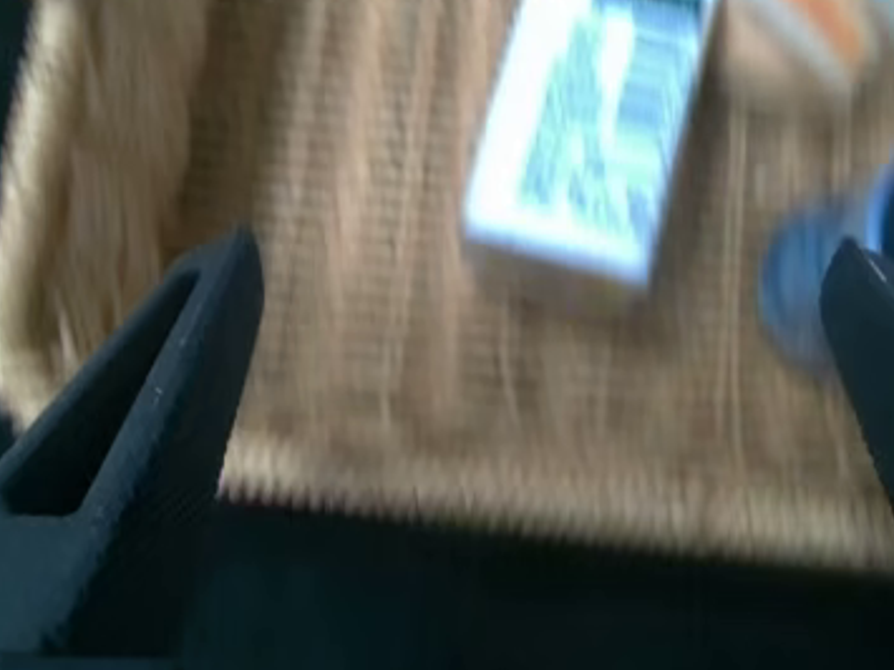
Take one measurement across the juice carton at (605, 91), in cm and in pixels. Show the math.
Physical size: about 4.1 cm
Edge pixels: (502, 65), (687, 113)
Size in pixels = sqrt((687 - 502)^2 + (113 - 65)^2) = 191 px
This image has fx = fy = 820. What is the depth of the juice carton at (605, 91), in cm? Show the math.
Depth = focal length * physical size / size in pixels = 820 * 4.1 / 191 = 17.6 cm
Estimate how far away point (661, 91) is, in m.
0.177
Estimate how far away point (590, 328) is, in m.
0.214
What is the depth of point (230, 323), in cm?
11.2
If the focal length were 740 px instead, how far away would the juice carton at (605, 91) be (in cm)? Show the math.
Depth = focal length * physical size / size in pixels = 740 * 4.1 / 191 = 15.9 cm
